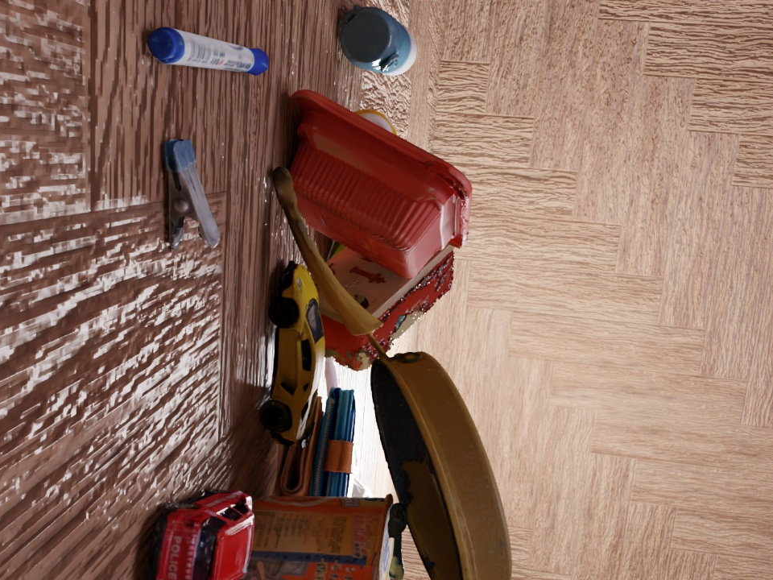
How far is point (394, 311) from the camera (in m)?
0.676
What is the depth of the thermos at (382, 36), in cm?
83.4
